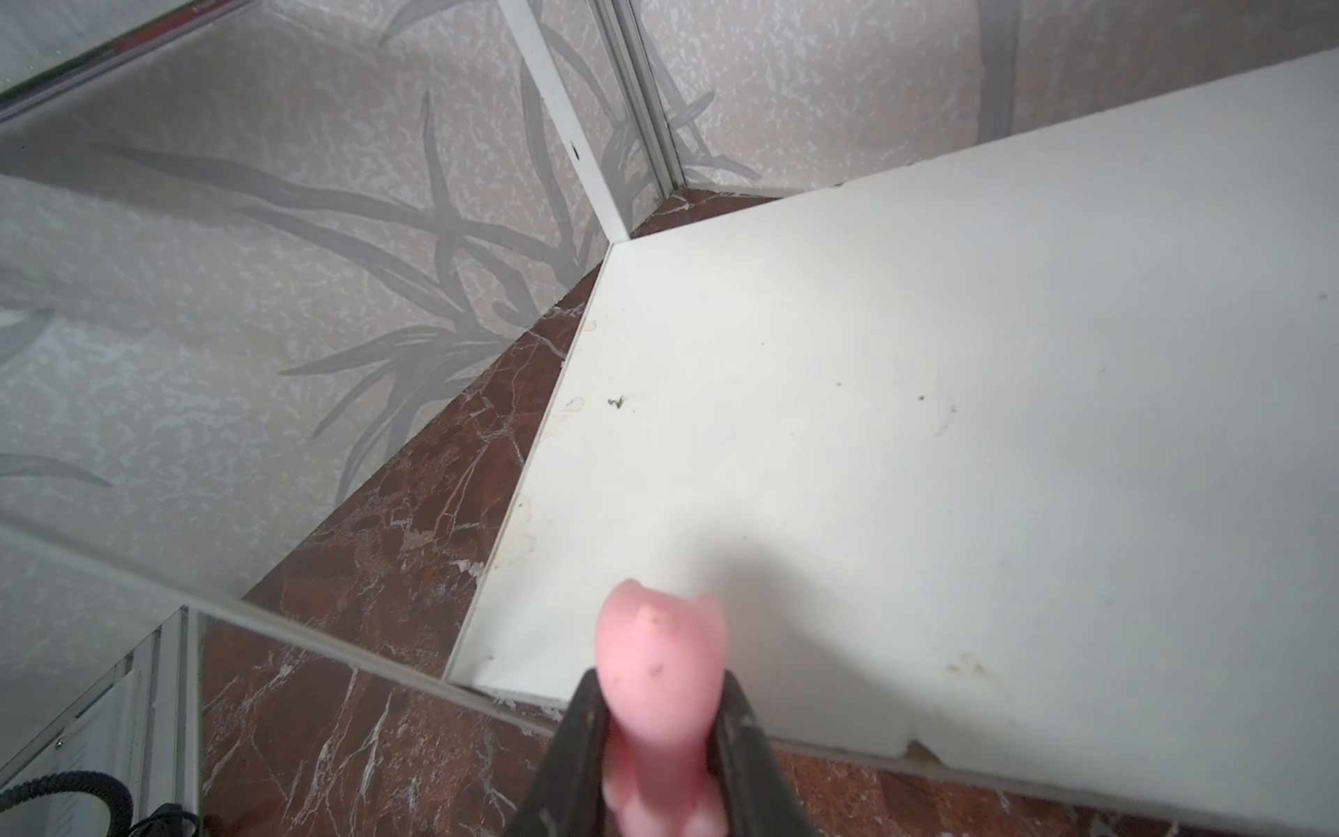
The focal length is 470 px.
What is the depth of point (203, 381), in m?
0.442
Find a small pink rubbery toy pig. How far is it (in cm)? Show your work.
Location: (657, 632)
Edge pixels: (609, 708), (717, 708)
Apparent size = 717 − 609 = 108 px
Actual size ≈ 1.8 cm
Distance from the camera = focal length × actual size / apparent size = 470 × 1.8 / 108 = 7.8 cm
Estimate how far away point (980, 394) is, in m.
0.122
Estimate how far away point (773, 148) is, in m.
0.536
